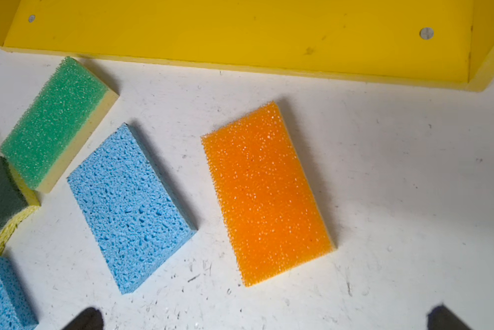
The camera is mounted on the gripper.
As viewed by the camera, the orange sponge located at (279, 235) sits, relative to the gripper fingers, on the right.
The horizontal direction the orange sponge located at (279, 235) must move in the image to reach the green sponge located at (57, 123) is left.
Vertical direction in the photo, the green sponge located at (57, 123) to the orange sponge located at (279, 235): down.
